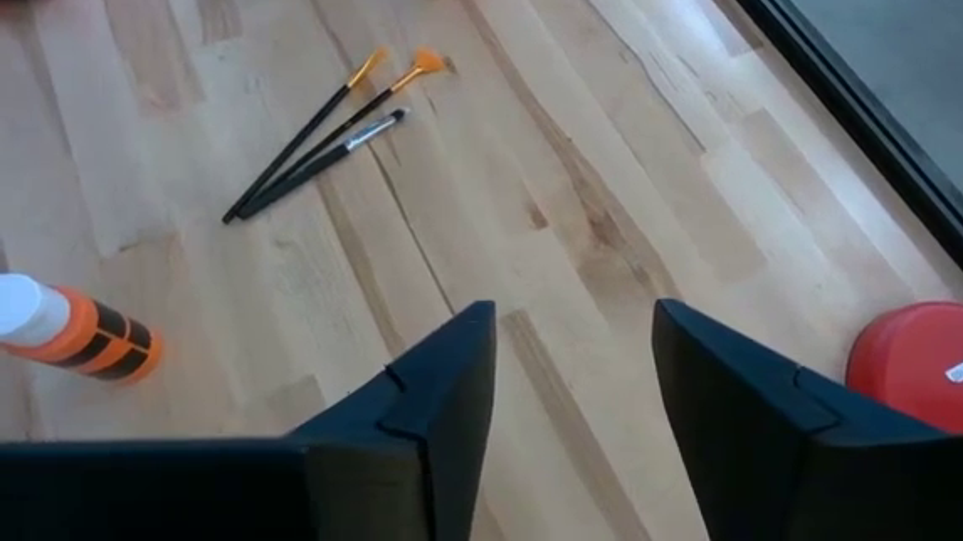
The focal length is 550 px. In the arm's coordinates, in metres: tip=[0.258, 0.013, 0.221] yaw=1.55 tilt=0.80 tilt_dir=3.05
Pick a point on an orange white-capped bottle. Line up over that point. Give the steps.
Orange white-capped bottle: at (64, 331)
Going straight down, the gripper lands at: (522, 434)
Offset right in the picture ≈ -0.210 m
Offset up in the picture ≈ 0.034 m
Picture right, in the arm's axes = (cos(yaw), sin(yaw)) = (cos(1.55), sin(1.55)) = (0.021, 1.000)
Picture up, in the arm's axes = (-sin(yaw), cos(yaw)) = (-1.000, 0.021)
Move = offset right × picture right + offset up × picture up = -0.210 × (0.021, 1.000) + 0.034 × (-1.000, 0.021) = (-0.038, -0.209) m
Target = tip + move = (0.258, 0.013) + (-0.038, -0.209) = (0.220, -0.196) m
Distance to move = √((-0.038)² + (-0.209)²) = 0.212 m
Lined up to begin with (within 0.02 m)? 0.212 ≥ 0.02, so no
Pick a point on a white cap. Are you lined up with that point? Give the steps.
White cap: at (36, 308)
Going straight down, the gripper lands at: (522, 434)
Offset right in the picture ≈ -0.209 m
Offset up in the picture ≈ 0.038 m
Picture right, in the arm's axes = (cos(yaw), sin(yaw)) = (cos(1.55), sin(1.55)) = (0.021, 1.000)
Picture up, in the arm's axes = (-sin(yaw), cos(yaw)) = (-1.000, 0.021)
Move = offset right × picture right + offset up × picture up = -0.209 × (0.021, 1.000) + 0.038 × (-1.000, 0.021) = (-0.042, -0.208) m
Target = tip + move = (0.258, 0.013) + (-0.042, -0.208) = (0.216, -0.195) m
Distance to move = √((-0.042)² + (-0.208)²) = 0.212 m
Lined up (within 0.02 m)? 0.212 ≥ 0.02, so no
